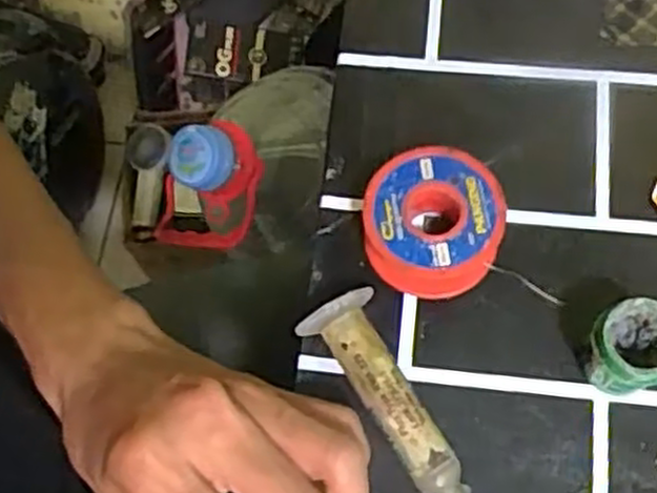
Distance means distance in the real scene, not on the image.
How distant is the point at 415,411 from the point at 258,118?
576 millimetres

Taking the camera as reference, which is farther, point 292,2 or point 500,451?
point 292,2

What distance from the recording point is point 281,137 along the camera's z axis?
0.817 m

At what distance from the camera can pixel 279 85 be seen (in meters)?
0.860

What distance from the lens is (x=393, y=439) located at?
0.293 m

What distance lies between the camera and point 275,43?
1.158 meters

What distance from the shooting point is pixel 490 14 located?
1.249 ft

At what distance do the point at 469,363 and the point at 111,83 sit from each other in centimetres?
105.9

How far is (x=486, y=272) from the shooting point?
0.329 metres

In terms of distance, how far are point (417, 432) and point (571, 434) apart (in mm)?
62

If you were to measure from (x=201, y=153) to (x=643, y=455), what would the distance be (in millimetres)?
521

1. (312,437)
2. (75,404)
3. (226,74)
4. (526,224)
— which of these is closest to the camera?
(312,437)

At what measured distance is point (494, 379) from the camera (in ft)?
1.032

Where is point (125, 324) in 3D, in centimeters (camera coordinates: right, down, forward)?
(-8.3, 3.2, 33.4)

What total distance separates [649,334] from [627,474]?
0.053 metres

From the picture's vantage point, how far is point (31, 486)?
41.3 centimetres

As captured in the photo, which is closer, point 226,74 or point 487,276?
point 487,276

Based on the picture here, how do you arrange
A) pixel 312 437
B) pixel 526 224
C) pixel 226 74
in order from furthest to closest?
1. pixel 226 74
2. pixel 526 224
3. pixel 312 437

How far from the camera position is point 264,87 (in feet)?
2.817

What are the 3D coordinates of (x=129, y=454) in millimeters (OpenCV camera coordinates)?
(-62, 65, 255)

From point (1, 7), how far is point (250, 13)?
402 mm

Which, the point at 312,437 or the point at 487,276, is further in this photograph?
the point at 487,276

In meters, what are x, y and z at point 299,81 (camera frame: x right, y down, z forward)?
(-0.031, -0.172, 0.860)
